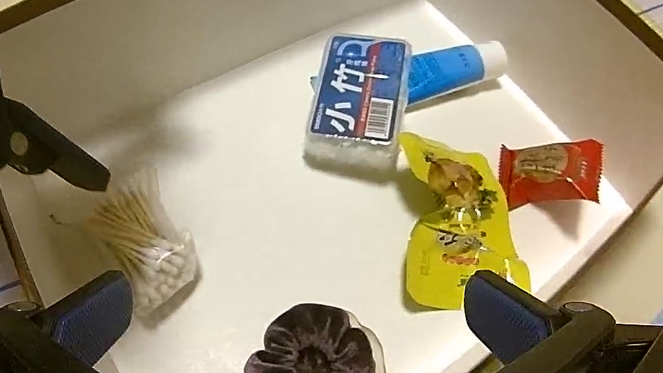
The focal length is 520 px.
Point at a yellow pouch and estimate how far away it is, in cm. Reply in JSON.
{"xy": [457, 224], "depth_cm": 26.0}
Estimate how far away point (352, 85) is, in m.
0.297
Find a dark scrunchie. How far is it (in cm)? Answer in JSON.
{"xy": [310, 357], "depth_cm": 20.8}
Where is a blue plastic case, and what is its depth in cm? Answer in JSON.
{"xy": [357, 100], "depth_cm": 29.0}
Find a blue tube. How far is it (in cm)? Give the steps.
Pixel: (457, 70)
Opposite edges: (451, 46), (460, 92)
Apparent size = √((460 − 451)² + (92 − 46)²) = 47 px
Actual size ≈ 3.1 cm
Depth = focal length × actual size / apparent size = 520 × 3.1 / 47 = 34.3 cm
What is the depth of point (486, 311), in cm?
11.1
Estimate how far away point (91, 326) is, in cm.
9.8
